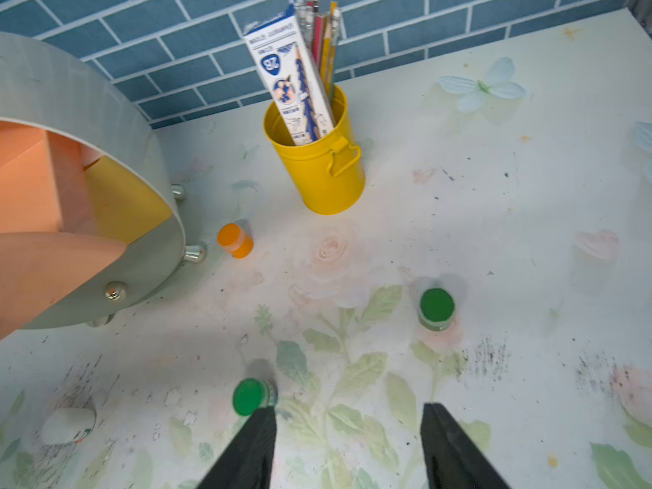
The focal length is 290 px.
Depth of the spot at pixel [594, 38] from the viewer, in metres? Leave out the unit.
0.40
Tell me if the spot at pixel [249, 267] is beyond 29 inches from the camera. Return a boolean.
false
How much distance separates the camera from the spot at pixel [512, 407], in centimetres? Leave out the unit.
25
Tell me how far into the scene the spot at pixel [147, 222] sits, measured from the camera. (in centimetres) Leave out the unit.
33
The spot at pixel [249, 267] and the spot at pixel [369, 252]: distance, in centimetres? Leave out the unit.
16
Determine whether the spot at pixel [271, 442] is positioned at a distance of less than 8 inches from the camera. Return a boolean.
true
